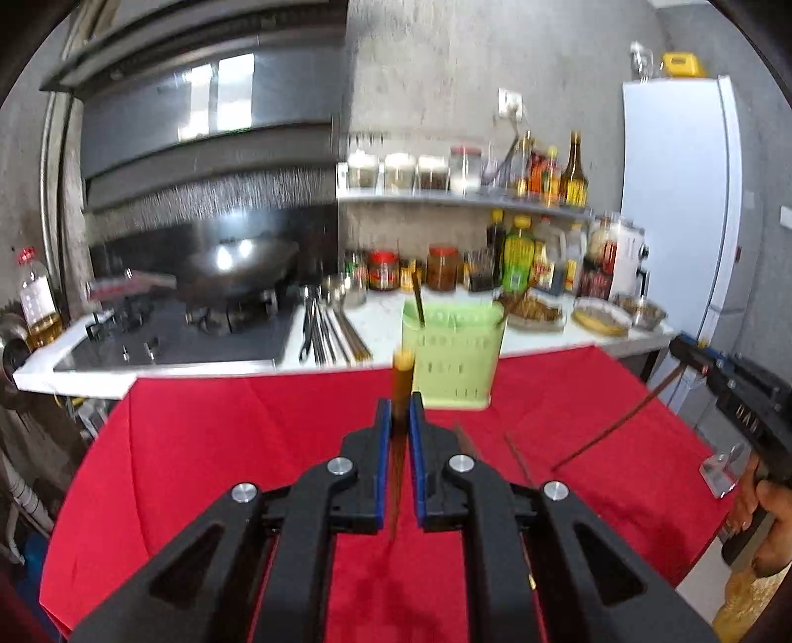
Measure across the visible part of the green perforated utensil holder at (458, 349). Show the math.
Real size ≈ 15.7 cm
Edges: (451, 408), (454, 303)
Size in the image = √((454 - 451)² + (408 - 303)²) = 105 px
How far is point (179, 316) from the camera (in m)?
0.675
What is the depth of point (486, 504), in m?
0.063
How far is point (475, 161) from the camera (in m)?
0.707
